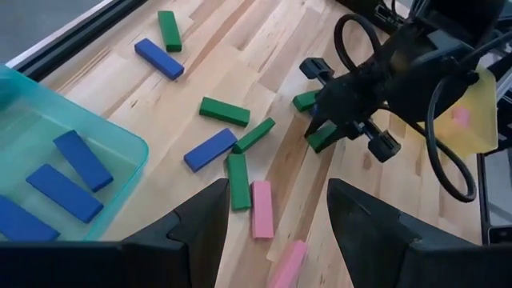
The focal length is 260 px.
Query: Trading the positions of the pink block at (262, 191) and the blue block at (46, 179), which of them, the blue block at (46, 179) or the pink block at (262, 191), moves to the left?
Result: the pink block
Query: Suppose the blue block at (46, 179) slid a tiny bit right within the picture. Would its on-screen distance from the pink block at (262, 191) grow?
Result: no
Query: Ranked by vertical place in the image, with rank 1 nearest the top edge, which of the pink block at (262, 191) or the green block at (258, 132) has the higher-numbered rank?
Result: the pink block
